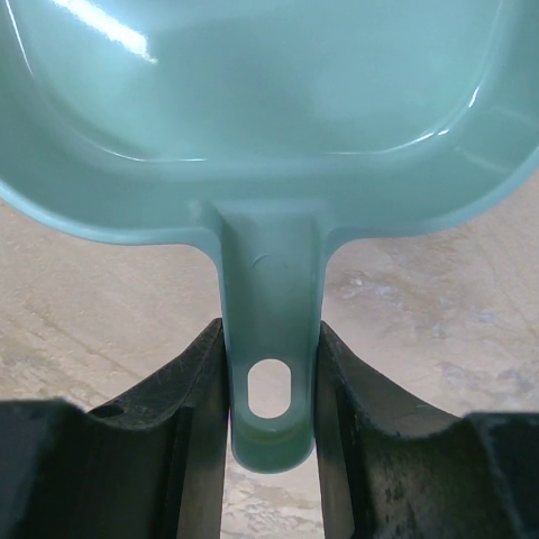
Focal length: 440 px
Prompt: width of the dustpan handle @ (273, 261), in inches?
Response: 1.0 inches

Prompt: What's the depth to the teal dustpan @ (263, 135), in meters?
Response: 0.118 meters

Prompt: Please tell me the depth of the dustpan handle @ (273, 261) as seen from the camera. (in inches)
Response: 4.3 inches

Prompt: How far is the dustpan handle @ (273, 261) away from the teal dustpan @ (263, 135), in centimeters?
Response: 3.5 centimeters

